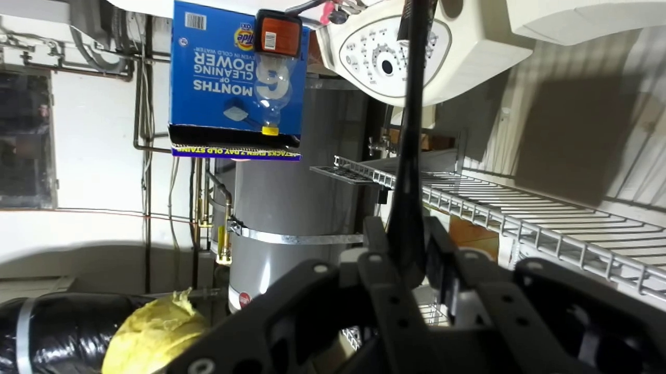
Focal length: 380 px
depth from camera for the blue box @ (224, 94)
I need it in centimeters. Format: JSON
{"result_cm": 79.0}

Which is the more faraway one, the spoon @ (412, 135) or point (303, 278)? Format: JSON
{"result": "spoon @ (412, 135)"}

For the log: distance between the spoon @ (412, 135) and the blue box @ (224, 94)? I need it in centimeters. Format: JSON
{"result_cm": 71.7}

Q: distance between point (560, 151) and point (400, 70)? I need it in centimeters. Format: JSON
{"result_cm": 34.8}

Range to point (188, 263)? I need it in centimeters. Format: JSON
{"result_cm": 196.2}

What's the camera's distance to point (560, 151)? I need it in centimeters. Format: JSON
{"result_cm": 71.6}

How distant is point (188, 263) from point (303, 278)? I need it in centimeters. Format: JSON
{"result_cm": 202.5}

